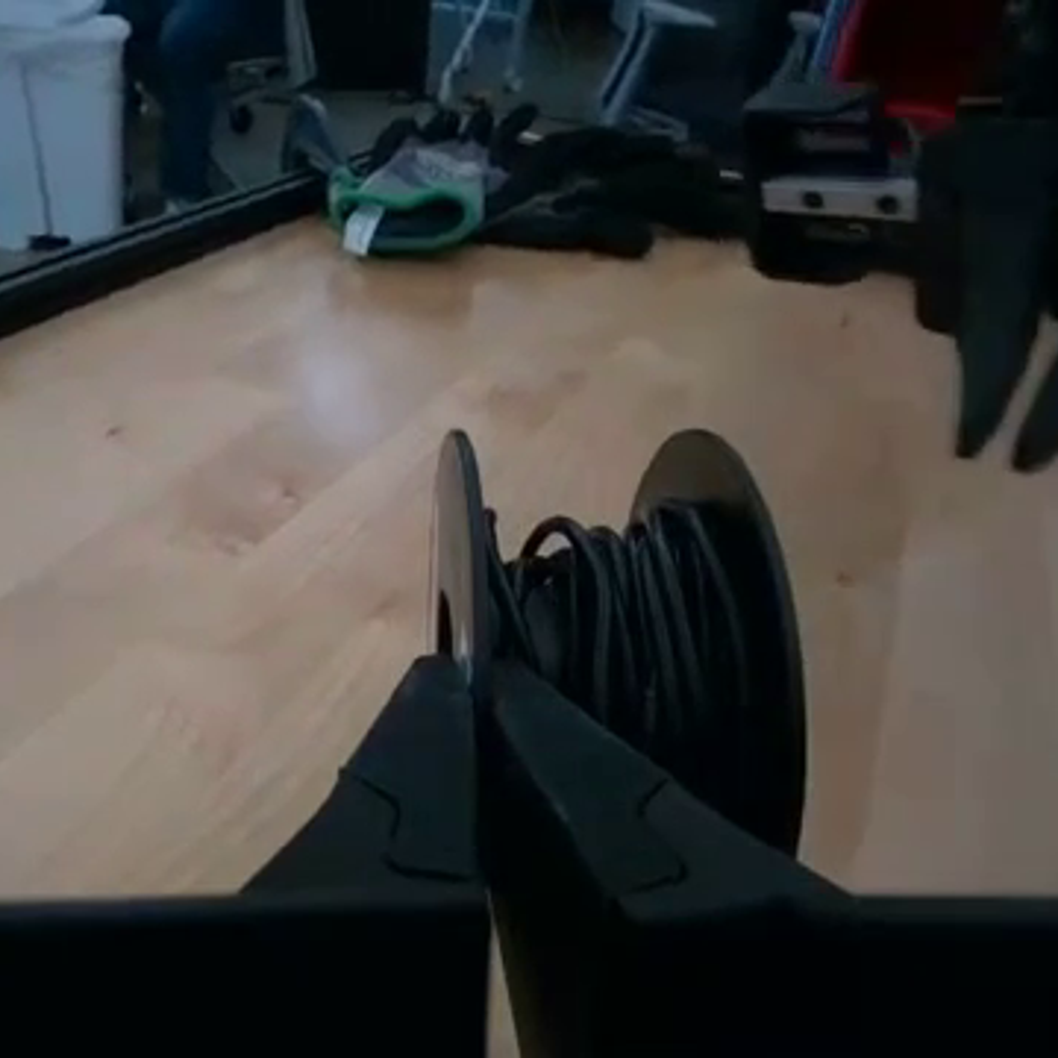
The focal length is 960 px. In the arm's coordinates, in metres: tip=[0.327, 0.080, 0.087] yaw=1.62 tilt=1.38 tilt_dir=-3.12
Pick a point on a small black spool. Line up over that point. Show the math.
Small black spool: at (642, 630)
Where the gripper would land: (484, 702)
Error right in the image: about 0.023 m
Error up in the image: about 0.017 m
Image right, in the arm's axes = (cos(yaw), sin(yaw)) = (cos(1.62), sin(1.62)) = (-0.049, 0.999)
Image up, in the arm's axes = (-sin(yaw), cos(yaw)) = (-0.999, -0.049)
Move = error right * image right + error up * image up = 0.023 * (-0.049, 0.999) + 0.017 * (-0.999, -0.049) = (-0.018, 0.022) m
Target = tip + move = (0.327, 0.080) + (-0.018, 0.022) = (0.309, 0.102) m
Length of the move = sqrt((-0.018)^2 + 0.022^2) = 0.028 m
Lined up already (within 0.02 m)? 0.028 >= 0.02, so no
